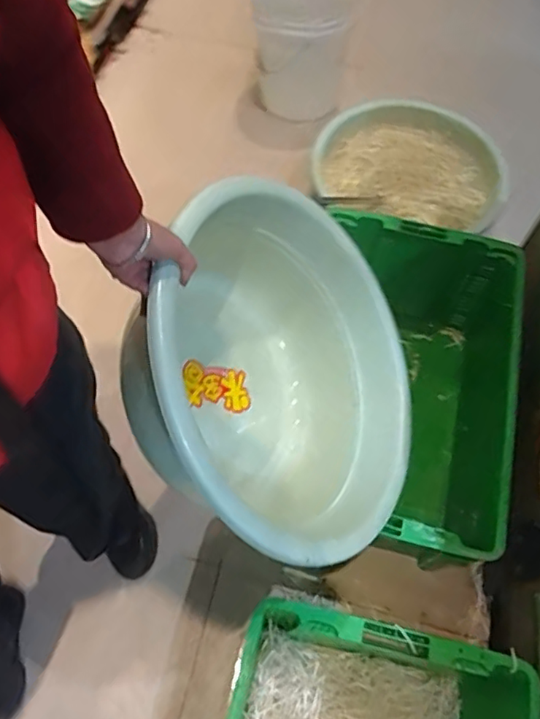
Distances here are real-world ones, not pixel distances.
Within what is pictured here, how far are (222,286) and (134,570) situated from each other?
65.2cm

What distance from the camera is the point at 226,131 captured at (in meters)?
1.899

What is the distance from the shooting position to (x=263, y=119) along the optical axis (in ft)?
6.234

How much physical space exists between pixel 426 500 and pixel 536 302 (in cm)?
48.4

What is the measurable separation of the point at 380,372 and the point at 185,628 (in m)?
0.658

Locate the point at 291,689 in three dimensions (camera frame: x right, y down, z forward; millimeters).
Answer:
(39, 603, 1054)

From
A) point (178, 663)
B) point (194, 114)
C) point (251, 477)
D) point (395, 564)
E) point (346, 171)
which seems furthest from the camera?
point (194, 114)

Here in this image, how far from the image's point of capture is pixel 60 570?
1.205 meters

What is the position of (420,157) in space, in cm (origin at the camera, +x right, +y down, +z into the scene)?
(40.9, -54.9, 156.6)

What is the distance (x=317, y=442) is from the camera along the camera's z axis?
3.120 feet

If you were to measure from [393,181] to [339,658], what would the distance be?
1163mm

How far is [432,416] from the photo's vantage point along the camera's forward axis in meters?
1.386

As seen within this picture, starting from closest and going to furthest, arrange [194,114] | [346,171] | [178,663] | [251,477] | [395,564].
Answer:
[251,477] < [178,663] < [395,564] < [346,171] < [194,114]

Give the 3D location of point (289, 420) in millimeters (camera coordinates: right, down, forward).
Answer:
(31, 98, 930)

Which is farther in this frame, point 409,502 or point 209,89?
point 209,89

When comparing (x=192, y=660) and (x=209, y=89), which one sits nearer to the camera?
(x=192, y=660)

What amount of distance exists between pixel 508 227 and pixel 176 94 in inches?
47.34

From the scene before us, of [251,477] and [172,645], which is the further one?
[172,645]

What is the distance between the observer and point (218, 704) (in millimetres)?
1097

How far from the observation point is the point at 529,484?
1028mm

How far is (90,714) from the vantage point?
3.589 feet

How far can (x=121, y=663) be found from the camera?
3.673 ft

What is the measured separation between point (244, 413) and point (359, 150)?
38.91 inches
